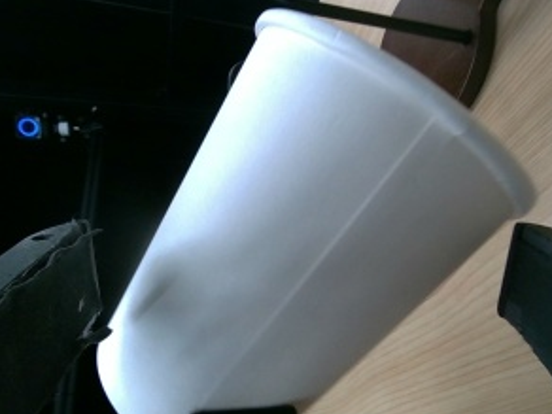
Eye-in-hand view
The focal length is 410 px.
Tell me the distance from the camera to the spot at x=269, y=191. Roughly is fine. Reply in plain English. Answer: From where the picture was taken, the spot at x=269, y=191 is about 81 millimeters away.
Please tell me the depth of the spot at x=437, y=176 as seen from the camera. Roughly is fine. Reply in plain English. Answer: In camera coordinates, the spot at x=437, y=176 has a depth of 74 millimeters.
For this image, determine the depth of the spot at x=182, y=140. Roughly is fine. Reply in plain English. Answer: The camera is separated from the spot at x=182, y=140 by 1414 millimeters.
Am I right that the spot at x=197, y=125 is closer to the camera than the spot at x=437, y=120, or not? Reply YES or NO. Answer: NO
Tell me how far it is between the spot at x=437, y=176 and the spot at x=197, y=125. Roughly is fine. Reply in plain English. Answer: The spot at x=197, y=125 lies at a distance from the spot at x=437, y=176 of about 1420 millimeters.
